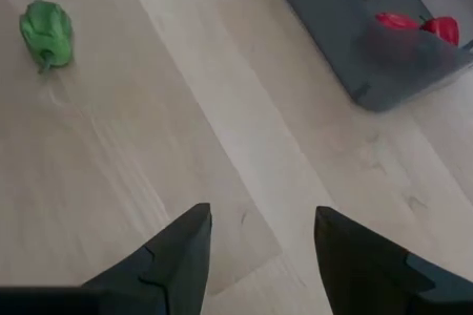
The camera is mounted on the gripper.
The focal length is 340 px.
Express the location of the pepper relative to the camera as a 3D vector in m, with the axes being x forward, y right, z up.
0.186, -0.104, 0.071
